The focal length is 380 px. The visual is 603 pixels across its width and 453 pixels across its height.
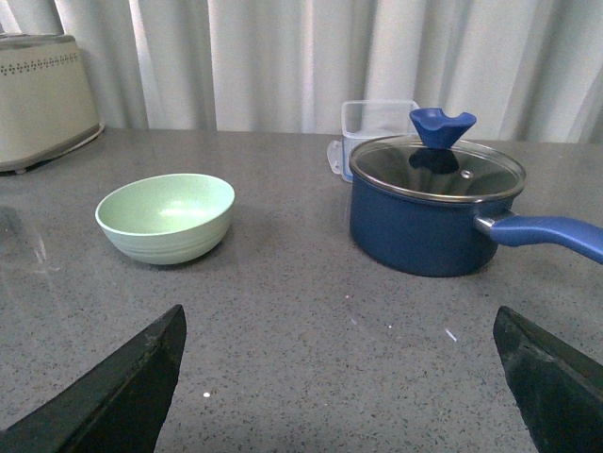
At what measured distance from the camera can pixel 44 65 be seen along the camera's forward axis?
2.055 ft

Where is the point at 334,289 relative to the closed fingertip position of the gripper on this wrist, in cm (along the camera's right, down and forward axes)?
(2.3, 3.2, 25.5)

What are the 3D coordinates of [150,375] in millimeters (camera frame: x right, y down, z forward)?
(-32, 31, 80)

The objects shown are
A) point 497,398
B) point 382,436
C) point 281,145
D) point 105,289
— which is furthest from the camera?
point 281,145

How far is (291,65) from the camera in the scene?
734mm

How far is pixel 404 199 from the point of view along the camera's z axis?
0.333 meters

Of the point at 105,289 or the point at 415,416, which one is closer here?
the point at 415,416

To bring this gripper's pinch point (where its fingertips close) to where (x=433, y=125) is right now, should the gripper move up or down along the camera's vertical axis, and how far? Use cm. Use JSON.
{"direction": "up", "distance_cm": 12.4}

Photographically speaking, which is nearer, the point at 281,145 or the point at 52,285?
the point at 52,285

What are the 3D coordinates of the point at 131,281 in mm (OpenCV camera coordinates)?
(-166, 49, 363)

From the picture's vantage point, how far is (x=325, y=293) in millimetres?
349

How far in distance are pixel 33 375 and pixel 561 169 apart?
0.751m

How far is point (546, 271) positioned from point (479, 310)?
10.9cm

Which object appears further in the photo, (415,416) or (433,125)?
(433,125)

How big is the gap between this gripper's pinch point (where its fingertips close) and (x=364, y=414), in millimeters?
178

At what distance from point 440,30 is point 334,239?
489 millimetres

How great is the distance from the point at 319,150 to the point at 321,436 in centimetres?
53.7

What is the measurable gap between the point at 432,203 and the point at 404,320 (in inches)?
4.05

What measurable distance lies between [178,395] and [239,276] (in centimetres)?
13.4

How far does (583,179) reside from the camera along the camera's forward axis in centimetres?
58.3

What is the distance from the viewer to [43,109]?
0.629m

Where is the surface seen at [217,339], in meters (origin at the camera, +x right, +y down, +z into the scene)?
(-0.068, 0.087, 0.301)

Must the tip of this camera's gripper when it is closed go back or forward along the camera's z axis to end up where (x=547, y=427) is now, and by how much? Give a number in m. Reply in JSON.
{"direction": "back", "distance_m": 0.019}

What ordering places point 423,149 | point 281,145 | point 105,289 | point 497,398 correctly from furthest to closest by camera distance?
point 281,145 → point 423,149 → point 105,289 → point 497,398

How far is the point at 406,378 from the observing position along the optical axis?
10.60 inches

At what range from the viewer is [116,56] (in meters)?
0.757

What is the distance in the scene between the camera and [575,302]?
34.0cm
